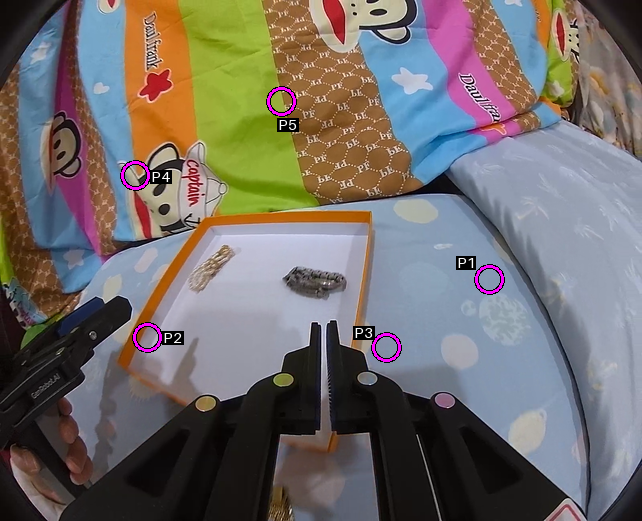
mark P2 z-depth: 20.1 centimeters.
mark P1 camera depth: 19.1 centimeters.
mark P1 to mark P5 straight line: 35.1 centimeters.
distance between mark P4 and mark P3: 44.7 centimeters.
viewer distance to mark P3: 17.4 centimeters.
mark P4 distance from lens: 31.2 centimeters.
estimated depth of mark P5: 30.0 centimeters.
